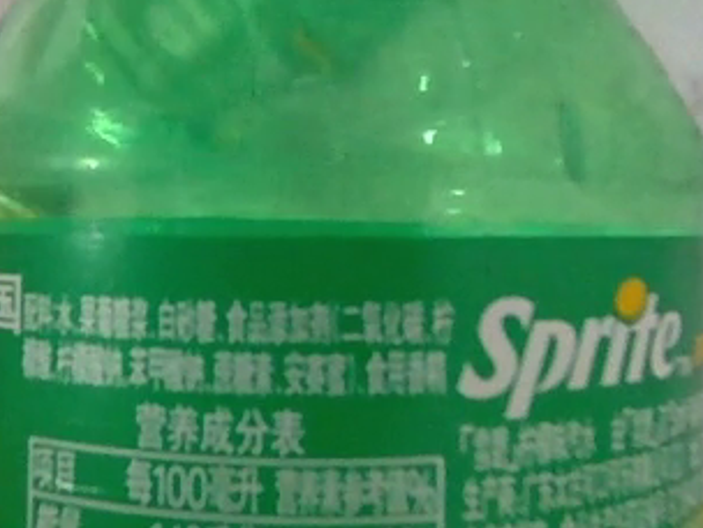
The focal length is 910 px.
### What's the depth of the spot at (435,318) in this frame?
52 mm

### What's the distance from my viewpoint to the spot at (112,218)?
52 mm

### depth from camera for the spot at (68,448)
53 mm

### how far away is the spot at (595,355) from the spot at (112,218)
30 mm

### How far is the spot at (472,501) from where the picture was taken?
53 mm

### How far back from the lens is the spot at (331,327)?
51 mm

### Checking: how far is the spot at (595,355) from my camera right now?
56 mm

